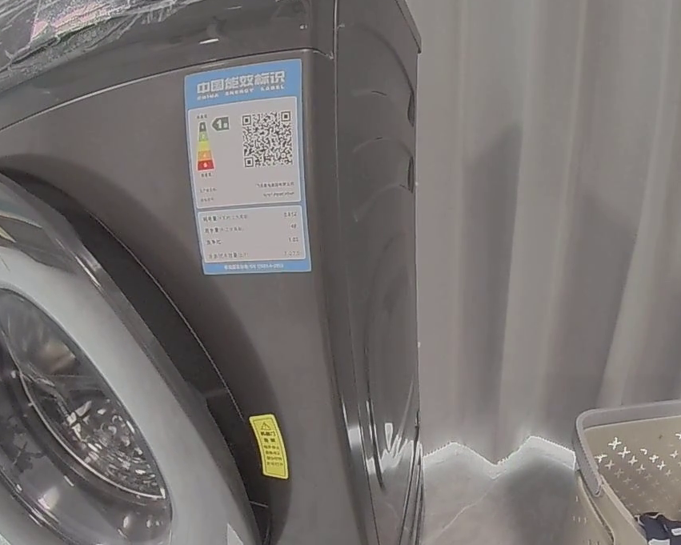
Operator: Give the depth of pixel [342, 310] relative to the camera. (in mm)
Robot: About 259 millimeters.
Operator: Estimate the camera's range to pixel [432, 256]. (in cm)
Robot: About 79.1 centimeters.
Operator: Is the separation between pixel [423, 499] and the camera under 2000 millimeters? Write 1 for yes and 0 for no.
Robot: 1
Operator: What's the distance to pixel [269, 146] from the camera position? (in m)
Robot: About 0.226 meters.
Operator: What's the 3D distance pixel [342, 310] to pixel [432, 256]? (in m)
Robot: About 0.562 meters.
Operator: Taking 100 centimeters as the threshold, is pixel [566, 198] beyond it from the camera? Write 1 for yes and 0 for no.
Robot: 0
